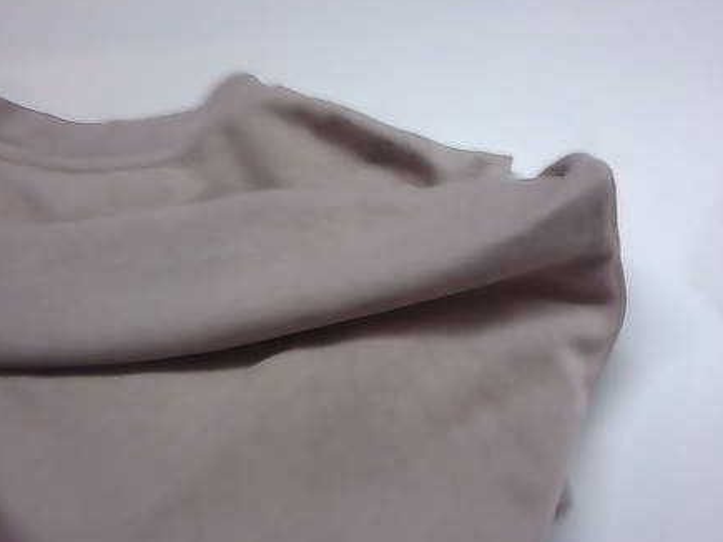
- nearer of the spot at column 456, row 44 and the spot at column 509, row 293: The spot at column 509, row 293
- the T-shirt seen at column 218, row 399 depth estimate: 286 mm
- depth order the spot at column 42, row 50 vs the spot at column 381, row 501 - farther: The spot at column 42, row 50
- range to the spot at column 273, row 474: 262 mm
